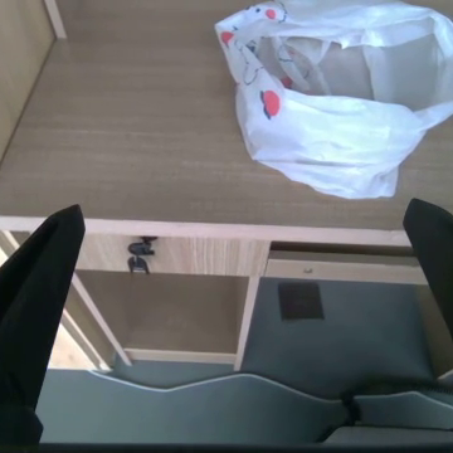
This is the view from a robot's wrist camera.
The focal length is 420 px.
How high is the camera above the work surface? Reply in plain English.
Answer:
The lens's height over the work surface is 35.2 cm.
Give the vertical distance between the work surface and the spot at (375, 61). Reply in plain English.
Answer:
The spot at (375, 61) is 1.6 cm above the work surface.
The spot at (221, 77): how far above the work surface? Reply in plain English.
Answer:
Measured up from the work surface, the spot at (221, 77) is at 0.0 cm.
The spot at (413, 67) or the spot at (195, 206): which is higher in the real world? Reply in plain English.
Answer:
Of the spot at (413, 67) and the spot at (195, 206), the spot at (413, 67) is higher.
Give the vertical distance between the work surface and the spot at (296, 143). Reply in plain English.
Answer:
Relative to the work surface, the height of the spot at (296, 143) is 5.4 cm.
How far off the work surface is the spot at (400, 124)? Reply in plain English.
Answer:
Relative to the work surface, the height of the spot at (400, 124) is 7.9 cm.
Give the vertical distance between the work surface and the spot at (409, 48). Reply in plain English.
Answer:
Measured up from the work surface, the spot at (409, 48) is at 4.0 cm.
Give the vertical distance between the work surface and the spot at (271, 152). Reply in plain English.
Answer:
Relative to the work surface, the height of the spot at (271, 152) is 3.1 cm.
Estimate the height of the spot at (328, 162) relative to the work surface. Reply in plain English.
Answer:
Measured up from the work surface, the spot at (328, 162) is at 4.2 cm.
